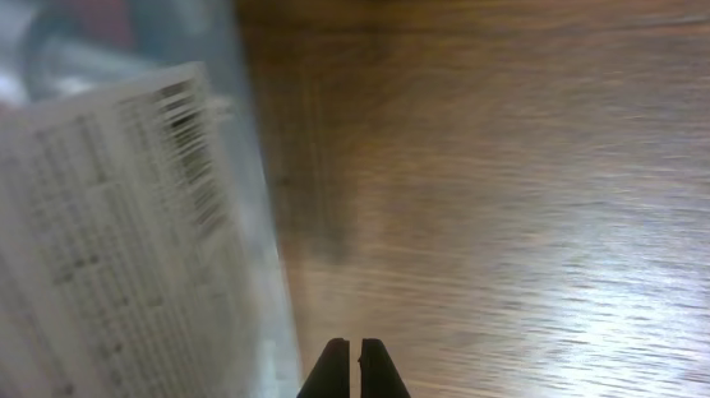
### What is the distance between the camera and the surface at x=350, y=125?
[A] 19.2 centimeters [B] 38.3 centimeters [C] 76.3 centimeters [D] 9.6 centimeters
D

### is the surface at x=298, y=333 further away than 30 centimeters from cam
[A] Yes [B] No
B

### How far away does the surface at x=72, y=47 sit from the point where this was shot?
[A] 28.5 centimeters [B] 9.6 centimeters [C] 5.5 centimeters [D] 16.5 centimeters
B

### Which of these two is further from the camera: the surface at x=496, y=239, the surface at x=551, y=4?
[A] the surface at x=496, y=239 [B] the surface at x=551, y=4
A

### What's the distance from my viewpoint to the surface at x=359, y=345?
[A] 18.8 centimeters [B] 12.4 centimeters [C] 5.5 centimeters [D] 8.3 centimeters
B

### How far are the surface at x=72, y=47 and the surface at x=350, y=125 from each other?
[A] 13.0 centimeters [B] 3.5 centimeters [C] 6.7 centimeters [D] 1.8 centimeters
C

